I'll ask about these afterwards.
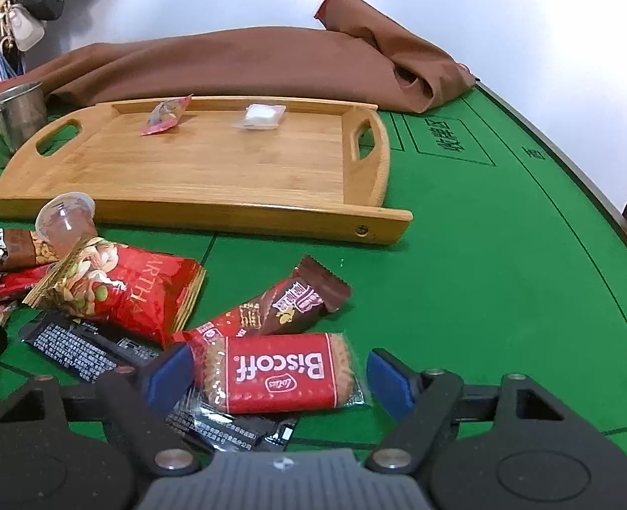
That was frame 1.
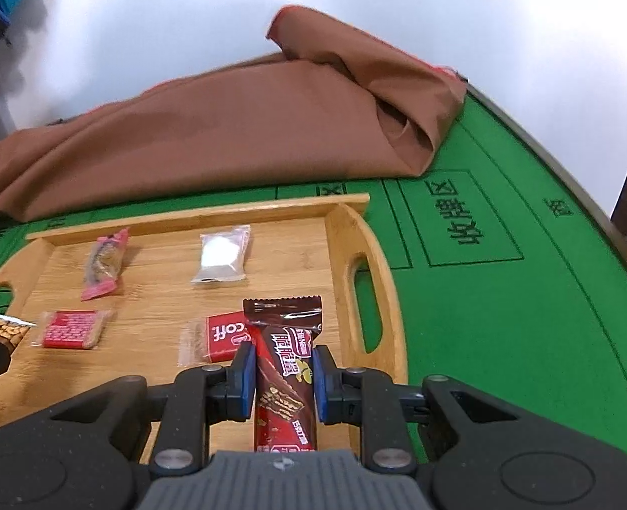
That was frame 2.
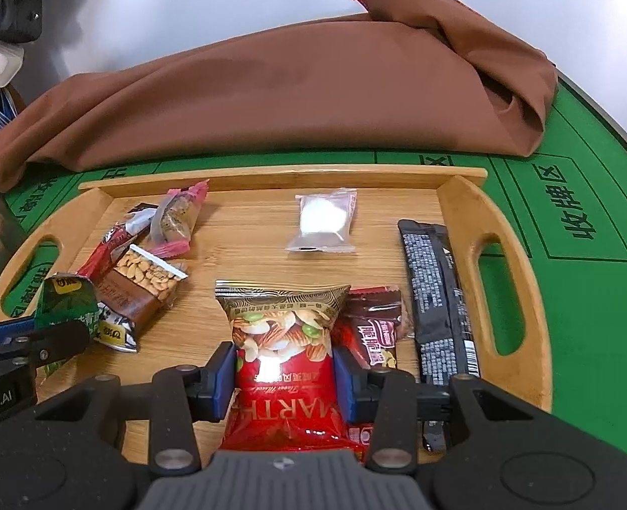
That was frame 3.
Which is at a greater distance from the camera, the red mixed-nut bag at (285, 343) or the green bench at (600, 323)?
green bench
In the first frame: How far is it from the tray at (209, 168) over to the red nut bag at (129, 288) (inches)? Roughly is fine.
7
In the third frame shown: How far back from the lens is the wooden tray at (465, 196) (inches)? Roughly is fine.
10
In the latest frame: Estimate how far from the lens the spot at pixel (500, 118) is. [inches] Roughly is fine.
13
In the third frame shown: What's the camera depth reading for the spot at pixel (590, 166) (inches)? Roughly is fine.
13
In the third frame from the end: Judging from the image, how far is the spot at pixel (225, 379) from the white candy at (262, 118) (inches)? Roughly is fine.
12
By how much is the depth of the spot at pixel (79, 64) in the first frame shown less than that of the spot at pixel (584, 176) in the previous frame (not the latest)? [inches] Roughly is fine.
20
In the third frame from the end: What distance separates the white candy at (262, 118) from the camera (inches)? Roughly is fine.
14
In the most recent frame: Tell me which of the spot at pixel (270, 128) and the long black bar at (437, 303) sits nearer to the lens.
long black bar at (437, 303)
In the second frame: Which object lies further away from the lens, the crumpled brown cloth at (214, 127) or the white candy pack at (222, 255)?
crumpled brown cloth
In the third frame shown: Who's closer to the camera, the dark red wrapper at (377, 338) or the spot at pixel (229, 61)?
dark red wrapper at (377, 338)
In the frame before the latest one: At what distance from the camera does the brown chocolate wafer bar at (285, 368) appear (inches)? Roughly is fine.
5
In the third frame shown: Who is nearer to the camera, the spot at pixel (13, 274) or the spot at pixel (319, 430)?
spot at pixel (319, 430)
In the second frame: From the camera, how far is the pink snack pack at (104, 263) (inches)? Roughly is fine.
11
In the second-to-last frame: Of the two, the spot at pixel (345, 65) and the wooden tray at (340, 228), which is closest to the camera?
wooden tray at (340, 228)
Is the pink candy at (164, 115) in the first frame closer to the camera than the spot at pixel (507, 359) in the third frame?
nope
